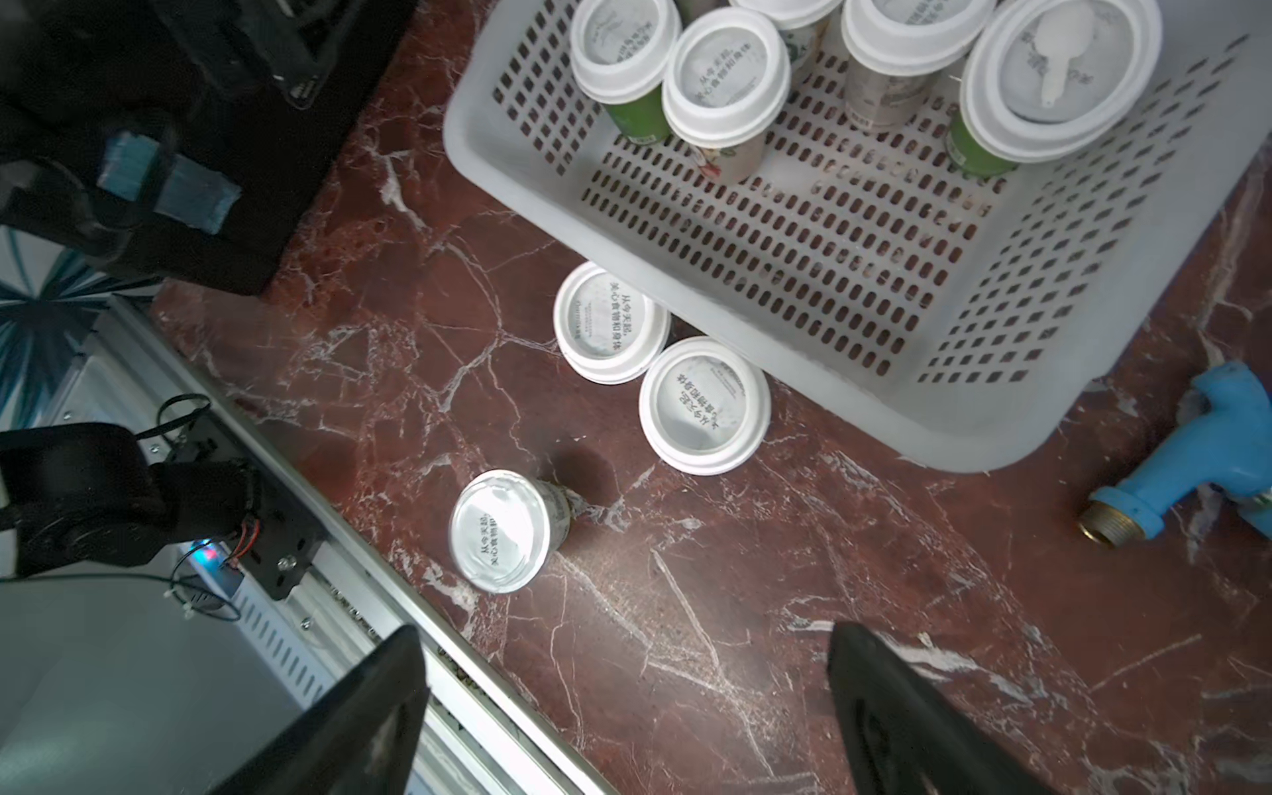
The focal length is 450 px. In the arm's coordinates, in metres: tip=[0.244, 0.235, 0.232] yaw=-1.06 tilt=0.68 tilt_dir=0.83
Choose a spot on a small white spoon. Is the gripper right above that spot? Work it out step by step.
Small white spoon: at (1066, 28)
Where the gripper would land: (706, 528)
Offset right in the image ≈ 0.180 m
Offset up in the image ≈ 0.228 m
Image right, in the arm's axes = (cos(yaw), sin(yaw)) = (cos(-1.06), sin(-1.06)) = (0.489, -0.872)
Image up, in the arm's axes = (-sin(yaw), cos(yaw)) = (0.872, 0.489)
Move = offset right × image right + offset up × image up = 0.180 × (0.489, -0.872) + 0.228 × (0.872, 0.489) = (0.287, -0.045) m
Target = tip + move = (0.244, 0.235) + (0.287, -0.045) = (0.531, 0.190) m
Distance to move = √(0.287² + (-0.045)²) = 0.291 m
Lined up (within 0.02 m)? 0.291 ≥ 0.02, so no
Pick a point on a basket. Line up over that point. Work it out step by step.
Basket: at (934, 296)
Where the gripper would land: (706, 528)
Offset right in the image ≈ 0.146 m
Offset up in the image ≈ 0.138 m
Image right, in the arm's axes = (cos(yaw), sin(yaw)) = (cos(-1.06), sin(-1.06)) = (0.489, -0.872)
Image up, in the arm's axes = (-sin(yaw), cos(yaw)) = (0.872, 0.489)
Move = offset right × image right + offset up × image up = 0.146 × (0.489, -0.872) + 0.138 × (0.872, 0.489) = (0.192, -0.060) m
Target = tip + move = (0.244, 0.235) + (0.192, -0.060) = (0.436, 0.175) m
Distance to move = √(0.192² + (-0.060)²) = 0.201 m
Lined up before the move (within 0.02 m)? 0.201 ≥ 0.02, so no
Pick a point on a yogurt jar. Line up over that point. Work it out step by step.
Yogurt jar: at (726, 81)
Where the gripper would land: (706, 528)
Offset right in the image ≈ 0.023 m
Offset up in the image ≈ 0.244 m
Image right, in the arm's axes = (cos(yaw), sin(yaw)) = (cos(-1.06), sin(-1.06)) = (0.489, -0.872)
Image up, in the arm's axes = (-sin(yaw), cos(yaw)) = (0.872, 0.489)
Move = offset right × image right + offset up × image up = 0.023 × (0.489, -0.872) + 0.244 × (0.872, 0.489) = (0.224, 0.099) m
Target = tip + move = (0.244, 0.235) + (0.224, 0.099) = (0.468, 0.334) m
Distance to move = √(0.224² + 0.099²) = 0.245 m
Lined up before the move (within 0.02 m)? 0.245 ≥ 0.02, so no
